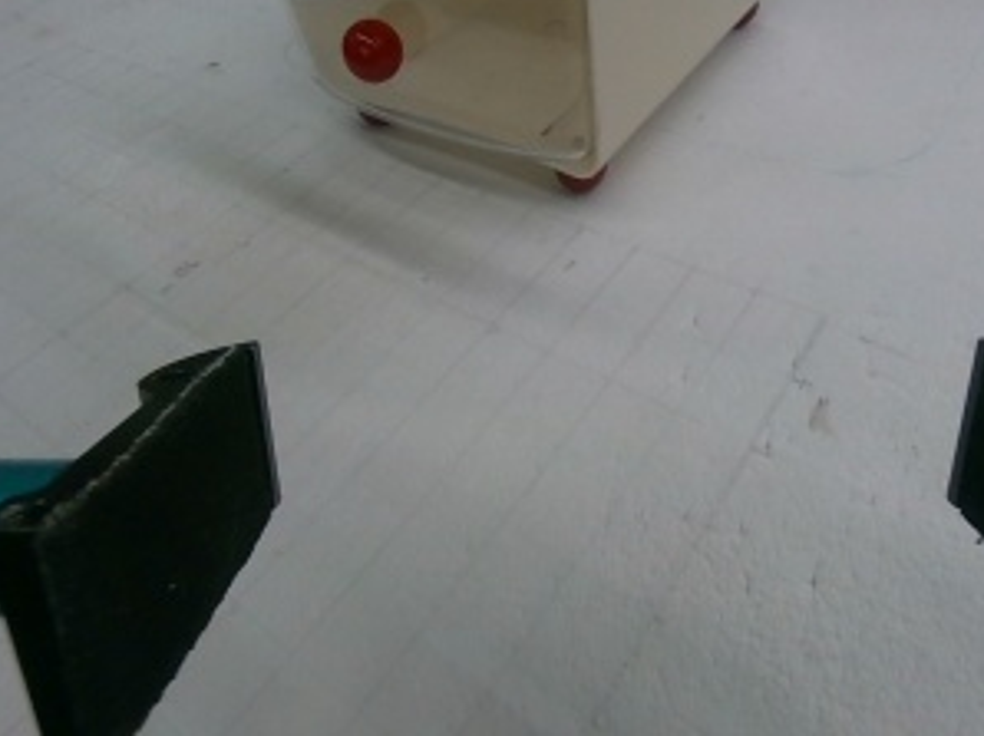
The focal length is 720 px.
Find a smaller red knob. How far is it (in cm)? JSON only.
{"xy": [371, 44], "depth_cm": 20.0}
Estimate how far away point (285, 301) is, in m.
0.218
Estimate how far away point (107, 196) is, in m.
0.269
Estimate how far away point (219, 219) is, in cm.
25.0
